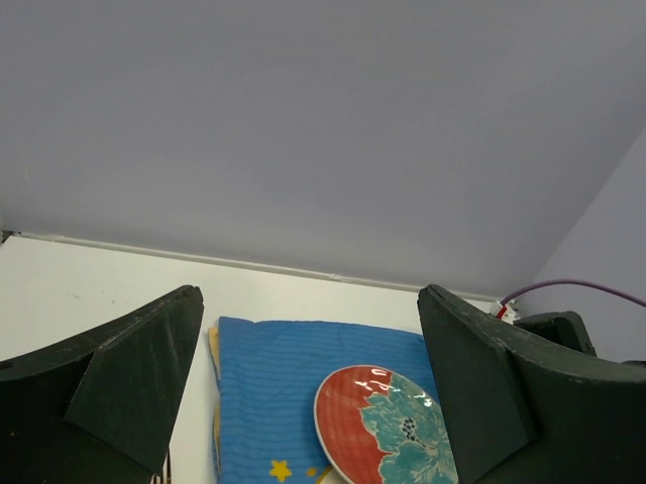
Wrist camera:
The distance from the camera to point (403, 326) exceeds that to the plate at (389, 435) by 24.7 cm.
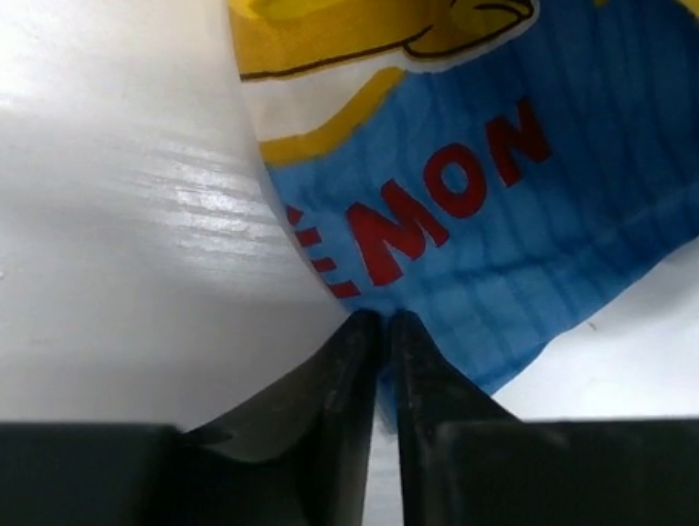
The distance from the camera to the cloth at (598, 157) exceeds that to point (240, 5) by 4.3 cm.
